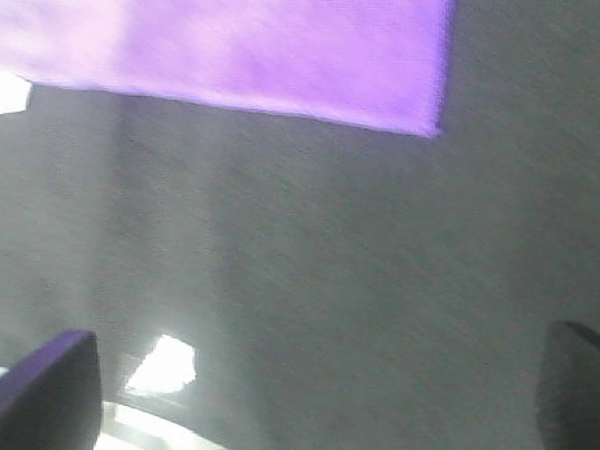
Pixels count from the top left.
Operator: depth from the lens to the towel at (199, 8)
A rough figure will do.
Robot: 14 in
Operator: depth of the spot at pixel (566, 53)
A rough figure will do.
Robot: 11 in
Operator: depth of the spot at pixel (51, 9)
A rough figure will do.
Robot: 15 in
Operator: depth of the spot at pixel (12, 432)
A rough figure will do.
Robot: 4 in
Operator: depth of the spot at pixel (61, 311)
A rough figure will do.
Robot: 16 in
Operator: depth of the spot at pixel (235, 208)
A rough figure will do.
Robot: 14 in
